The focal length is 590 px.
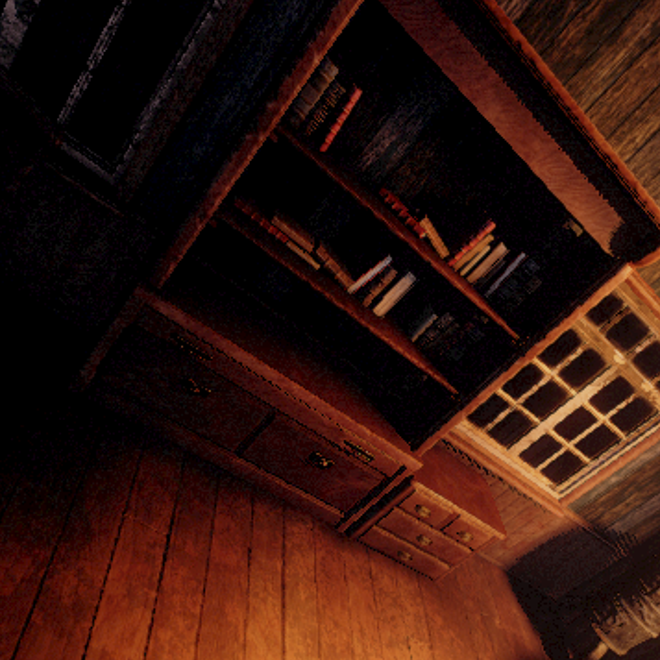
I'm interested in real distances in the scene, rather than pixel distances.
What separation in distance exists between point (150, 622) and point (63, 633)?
39cm

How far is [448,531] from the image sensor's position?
3978 mm

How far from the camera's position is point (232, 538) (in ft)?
10.6

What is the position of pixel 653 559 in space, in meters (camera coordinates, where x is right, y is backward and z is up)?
(2.56, -4.34, -1.81)

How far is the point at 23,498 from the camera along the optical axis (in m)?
2.58

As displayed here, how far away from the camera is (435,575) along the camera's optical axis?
13.8 ft

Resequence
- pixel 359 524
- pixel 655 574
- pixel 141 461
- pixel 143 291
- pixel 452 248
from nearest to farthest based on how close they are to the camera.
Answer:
pixel 143 291 → pixel 141 461 → pixel 452 248 → pixel 359 524 → pixel 655 574

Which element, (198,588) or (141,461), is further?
(141,461)

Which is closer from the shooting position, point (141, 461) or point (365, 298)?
point (141, 461)

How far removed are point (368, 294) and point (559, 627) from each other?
152 inches

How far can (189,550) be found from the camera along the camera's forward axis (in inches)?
116

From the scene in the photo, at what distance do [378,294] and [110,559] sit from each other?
6.76ft

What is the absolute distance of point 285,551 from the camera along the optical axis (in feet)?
11.2

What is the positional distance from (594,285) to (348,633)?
2416 mm

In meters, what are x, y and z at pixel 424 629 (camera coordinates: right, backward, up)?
(0.64, -3.73, -2.05)

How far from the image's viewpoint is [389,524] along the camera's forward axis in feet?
12.8

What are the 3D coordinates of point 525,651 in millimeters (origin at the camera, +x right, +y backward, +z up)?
(1596, -4381, -2614)

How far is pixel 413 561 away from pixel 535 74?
3.11 m

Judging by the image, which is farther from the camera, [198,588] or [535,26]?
[535,26]

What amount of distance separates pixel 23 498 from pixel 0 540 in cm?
25

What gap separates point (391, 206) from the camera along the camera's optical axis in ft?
10.9

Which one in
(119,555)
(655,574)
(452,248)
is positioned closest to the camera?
(119,555)

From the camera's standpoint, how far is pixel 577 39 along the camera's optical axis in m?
3.23
